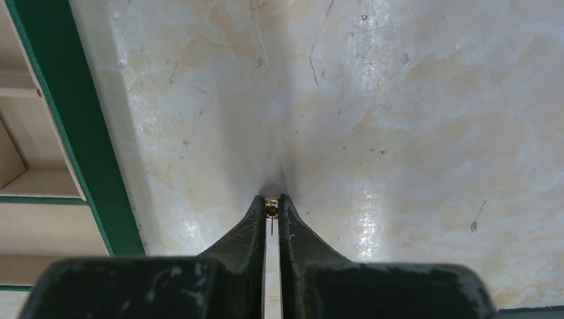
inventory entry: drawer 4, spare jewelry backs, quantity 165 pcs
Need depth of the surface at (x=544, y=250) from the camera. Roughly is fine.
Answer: About 17 cm.
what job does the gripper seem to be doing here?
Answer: it seems to be picking up or holding a tiny gold piece with a thin pin.
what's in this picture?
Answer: a black two-fingered gripper pinches a tiny gold item above a scuffed pale surface, with a green-edged compartment box on the left.
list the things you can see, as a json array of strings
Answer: ["black gripper fingers", "tiny gold piece with a thin pin", "scuffed pale surface", "green-edged box with beige compartments"]
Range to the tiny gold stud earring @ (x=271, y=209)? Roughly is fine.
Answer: About 12 cm.
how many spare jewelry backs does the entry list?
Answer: the entry lists 165 pcs.
